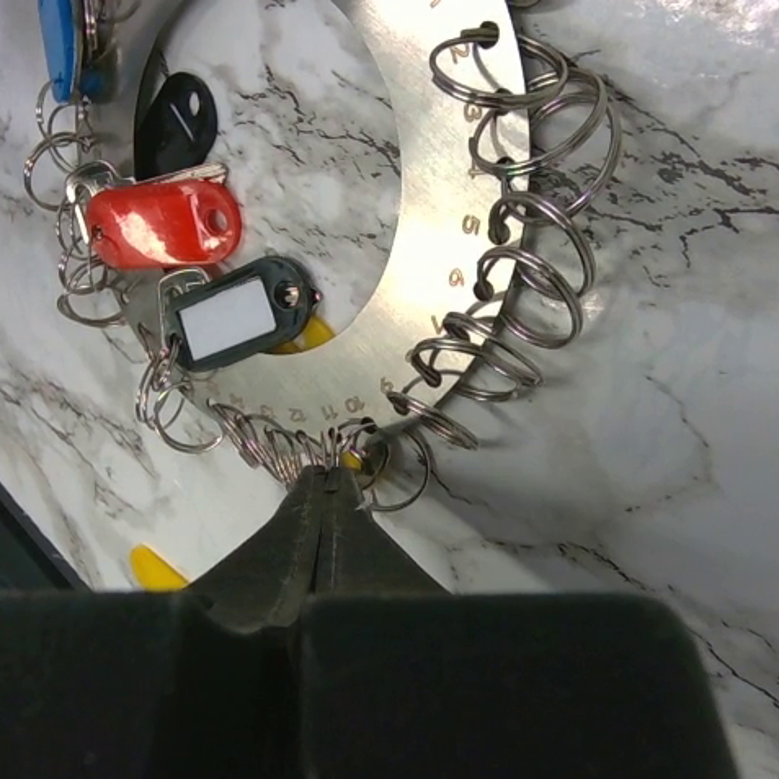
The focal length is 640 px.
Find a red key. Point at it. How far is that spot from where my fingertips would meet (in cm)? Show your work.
Where the fingertips would meet: pixel (329, 480), depth ~ 14.9 cm
Red key: pixel (167, 224), depth ~ 16.6 cm
Forward = object depth - fingertip depth = 16.6 - 14.9 = 1.7 cm
Right of the fingertips ~ -4.3 cm
Down from the fingertips ~ -6.4 cm
Straight-line distance = sqrt(forward**2 + right**2 + down**2) = sqrt(1.7**2 + (-4.3)**2 + (-6.4)**2) = 7.9 cm
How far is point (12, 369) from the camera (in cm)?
28.7
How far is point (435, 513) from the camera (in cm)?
15.7
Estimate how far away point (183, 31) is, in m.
0.160
